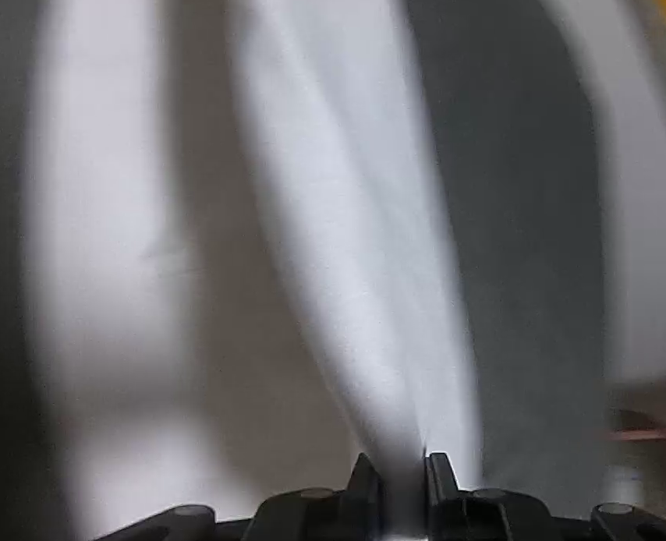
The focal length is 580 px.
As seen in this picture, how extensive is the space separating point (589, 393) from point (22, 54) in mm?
515

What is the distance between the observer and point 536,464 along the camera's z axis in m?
0.389

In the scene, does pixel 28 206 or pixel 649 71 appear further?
pixel 649 71

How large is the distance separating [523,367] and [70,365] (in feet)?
1.080

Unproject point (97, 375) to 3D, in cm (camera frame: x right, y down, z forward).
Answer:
(-7.1, 3.0, 16.2)

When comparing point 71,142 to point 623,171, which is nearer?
point 71,142

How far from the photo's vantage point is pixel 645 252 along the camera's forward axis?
1.177 metres

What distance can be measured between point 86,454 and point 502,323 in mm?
303

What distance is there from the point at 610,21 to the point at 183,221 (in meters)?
0.854

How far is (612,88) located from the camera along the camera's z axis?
2.900ft

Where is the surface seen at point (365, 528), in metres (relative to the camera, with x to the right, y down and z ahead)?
(0.005, 0.043, 0.090)

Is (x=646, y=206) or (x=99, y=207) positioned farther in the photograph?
(x=646, y=206)

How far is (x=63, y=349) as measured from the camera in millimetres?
156

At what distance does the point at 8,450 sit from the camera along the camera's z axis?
13.5 centimetres

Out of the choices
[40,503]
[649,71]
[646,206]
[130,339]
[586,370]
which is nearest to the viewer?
[40,503]

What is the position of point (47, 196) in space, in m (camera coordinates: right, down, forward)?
(-0.088, -0.025, 0.162)

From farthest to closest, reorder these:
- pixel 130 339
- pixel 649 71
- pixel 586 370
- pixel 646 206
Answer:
pixel 646 206 > pixel 649 71 > pixel 586 370 > pixel 130 339

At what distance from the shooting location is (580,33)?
0.822 m

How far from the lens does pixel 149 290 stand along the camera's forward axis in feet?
0.598

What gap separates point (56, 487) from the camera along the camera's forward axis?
0.142m

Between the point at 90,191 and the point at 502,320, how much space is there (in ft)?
0.973

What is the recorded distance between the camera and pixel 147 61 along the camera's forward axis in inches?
7.86

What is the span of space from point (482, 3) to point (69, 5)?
1.454ft
